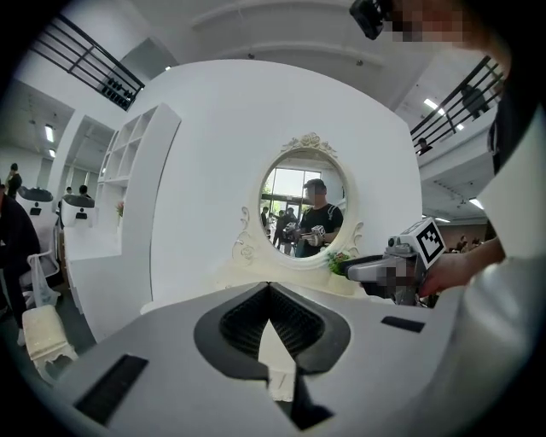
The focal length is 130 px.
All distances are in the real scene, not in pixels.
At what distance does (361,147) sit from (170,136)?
1407 millimetres

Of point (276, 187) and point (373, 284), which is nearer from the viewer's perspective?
point (373, 284)

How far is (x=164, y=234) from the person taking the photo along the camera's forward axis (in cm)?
77.2

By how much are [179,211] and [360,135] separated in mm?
1242

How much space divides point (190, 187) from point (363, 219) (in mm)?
1042

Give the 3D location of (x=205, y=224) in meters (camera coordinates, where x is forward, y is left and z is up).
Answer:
(0.703, 0.390, -0.030)

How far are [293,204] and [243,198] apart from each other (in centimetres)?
26.6

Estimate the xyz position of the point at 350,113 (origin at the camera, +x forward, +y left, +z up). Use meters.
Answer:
(0.623, -0.512, 0.694)

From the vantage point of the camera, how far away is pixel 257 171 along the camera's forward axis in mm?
662

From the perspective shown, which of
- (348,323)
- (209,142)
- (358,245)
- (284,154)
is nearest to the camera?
(348,323)

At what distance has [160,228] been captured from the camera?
0.783 meters

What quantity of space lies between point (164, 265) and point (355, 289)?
121.7 cm

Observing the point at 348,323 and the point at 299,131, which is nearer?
the point at 348,323

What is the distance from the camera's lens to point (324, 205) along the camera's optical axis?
636mm

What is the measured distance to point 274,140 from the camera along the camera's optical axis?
662 millimetres

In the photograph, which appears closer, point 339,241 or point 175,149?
point 339,241

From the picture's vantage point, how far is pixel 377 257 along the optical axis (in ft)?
0.719

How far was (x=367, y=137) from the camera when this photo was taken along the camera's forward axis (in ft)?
1.970

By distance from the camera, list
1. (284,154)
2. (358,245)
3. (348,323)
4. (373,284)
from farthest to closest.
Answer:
(284,154) → (358,245) → (373,284) → (348,323)

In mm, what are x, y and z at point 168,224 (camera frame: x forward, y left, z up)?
(768, 731, -37)

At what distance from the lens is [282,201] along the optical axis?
2.196ft

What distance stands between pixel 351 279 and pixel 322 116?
34.47 inches

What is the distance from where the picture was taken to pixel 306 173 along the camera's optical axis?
660 mm
